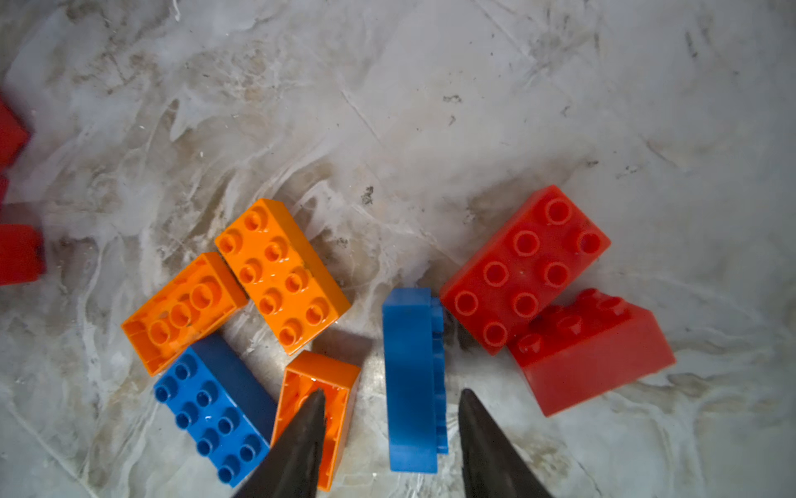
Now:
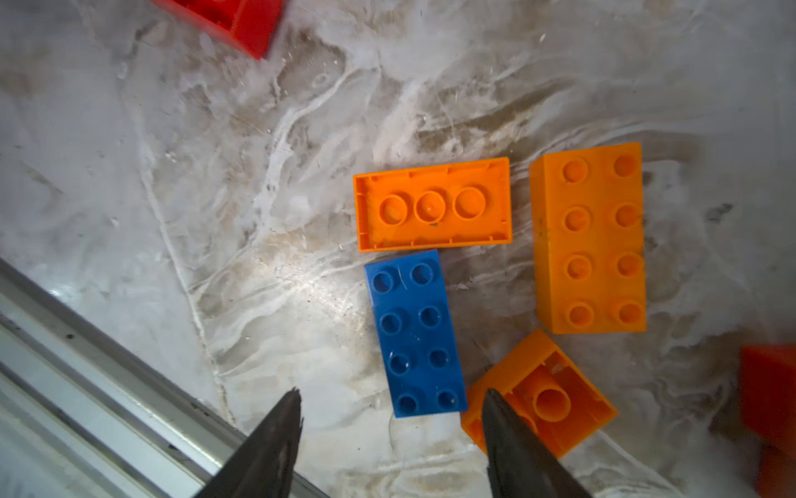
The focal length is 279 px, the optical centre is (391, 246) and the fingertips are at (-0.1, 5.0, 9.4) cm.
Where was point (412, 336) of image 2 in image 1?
[206, 419]
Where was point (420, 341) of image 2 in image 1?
[210, 420]
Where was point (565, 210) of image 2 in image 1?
[241, 270]
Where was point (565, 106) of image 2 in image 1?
[239, 188]
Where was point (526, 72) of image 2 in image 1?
[205, 181]
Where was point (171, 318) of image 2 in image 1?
out of view
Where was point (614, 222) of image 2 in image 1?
[267, 261]
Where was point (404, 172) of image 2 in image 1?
[154, 300]
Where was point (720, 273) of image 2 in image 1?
[395, 234]
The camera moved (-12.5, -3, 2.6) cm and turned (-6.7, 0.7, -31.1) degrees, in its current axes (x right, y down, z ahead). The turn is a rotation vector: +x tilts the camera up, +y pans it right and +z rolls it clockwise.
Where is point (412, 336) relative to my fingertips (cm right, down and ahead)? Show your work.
Same point in image 1: (206, 419)
Lens distortion: small
With the camera's turn undone = (206, 419) rotated by (6.7, -0.7, 31.1) degrees = (156, 265)
Shift in x = 156 - 412 = -256 px
Pixels from centre = 156 - 391 = -235 px
Depth = (focal length × move right - pixels from centre × move ahead) / shift = (279 × (-12.5) - (-235) × 2.6) / (-256) = (-3487.5 - (-611)) / (-256) = -2876.5 / (-256) = 11.2 cm
Right of the camera ≈ 0.8 cm
Down from the camera ≈ 3.4 cm
From the fingertips = (right, down, depth) - fingertips = (0.8, 3.4, 11.2) - (-0.1, 5.0, 9.4) = (0.9, -1.6, 1.8) cm
Is that point where the fingertips would close? no
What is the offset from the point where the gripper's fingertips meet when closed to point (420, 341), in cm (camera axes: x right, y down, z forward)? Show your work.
Same point in image 1: (210, 420)
Lens distortion: small
With the camera's turn undone = (210, 420) rotated by (6.7, -0.7, 31.1) degrees = (159, 268)
Shift in x = 159 - 420 = -261 px
Pixels from centre = 159 - 391 = -232 px
Depth = (focal length × move right - pixels from centre × move ahead) / shift = (279 × (-12.5) - (-232) × 2.6) / (-261) = (-3487.5 - (-603.2)) / (-261) = -2884.3 / (-261) = 11.1 cm
Right of the camera ≈ 1.1 cm
Down from the camera ≈ 3.6 cm
From the fingertips = (right, down, depth) - fingertips = (1.1, 3.6, 11.1) - (-0.1, 5.0, 9.4) = (1.2, -1.4, 1.7) cm
Is that point where the fingertips would close? no
